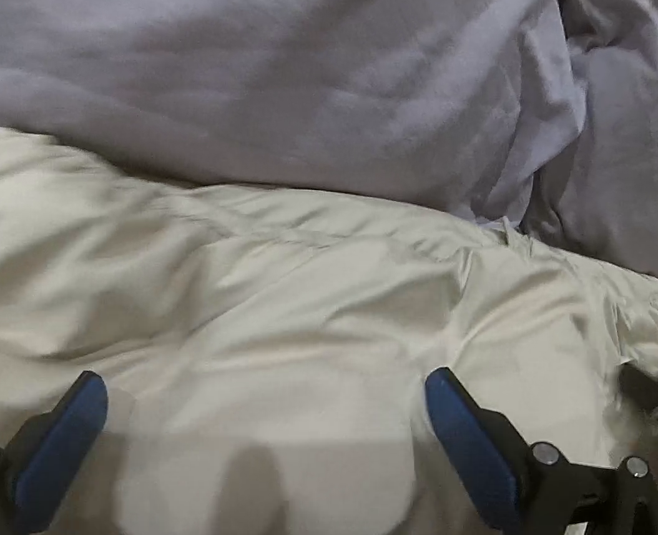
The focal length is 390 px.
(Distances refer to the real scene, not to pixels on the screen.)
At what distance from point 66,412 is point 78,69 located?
0.092 m

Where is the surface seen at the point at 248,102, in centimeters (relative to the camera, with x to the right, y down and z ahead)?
(-2.1, -4.7, 10.0)

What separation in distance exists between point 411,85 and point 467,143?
3.9cm

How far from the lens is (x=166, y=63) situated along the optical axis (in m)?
0.086

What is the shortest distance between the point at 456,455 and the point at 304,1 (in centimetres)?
12.3

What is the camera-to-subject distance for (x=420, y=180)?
0.146m

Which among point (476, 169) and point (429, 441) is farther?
point (476, 169)

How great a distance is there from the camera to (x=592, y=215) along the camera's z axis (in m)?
0.178

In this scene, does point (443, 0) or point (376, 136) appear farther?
point (376, 136)

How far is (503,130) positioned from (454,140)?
0.026 meters

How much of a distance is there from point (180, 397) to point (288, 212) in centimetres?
7.1

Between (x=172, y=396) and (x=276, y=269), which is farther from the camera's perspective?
(x=276, y=269)

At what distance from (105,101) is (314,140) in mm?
64

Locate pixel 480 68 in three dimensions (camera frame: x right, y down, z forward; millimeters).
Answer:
(54, -66, 111)

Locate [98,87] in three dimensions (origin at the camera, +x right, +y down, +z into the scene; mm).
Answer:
(-62, -51, 85)

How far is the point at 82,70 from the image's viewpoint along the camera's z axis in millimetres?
80

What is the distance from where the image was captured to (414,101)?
11.3cm

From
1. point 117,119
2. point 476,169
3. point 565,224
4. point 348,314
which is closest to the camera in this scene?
point 117,119

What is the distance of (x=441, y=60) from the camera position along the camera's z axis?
0.347 feet

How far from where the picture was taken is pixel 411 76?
10.7 cm

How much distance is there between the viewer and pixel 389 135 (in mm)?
122

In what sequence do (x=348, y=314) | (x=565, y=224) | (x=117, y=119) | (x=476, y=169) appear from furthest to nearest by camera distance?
(x=565, y=224) → (x=476, y=169) → (x=348, y=314) → (x=117, y=119)

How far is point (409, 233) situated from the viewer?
0.498 feet
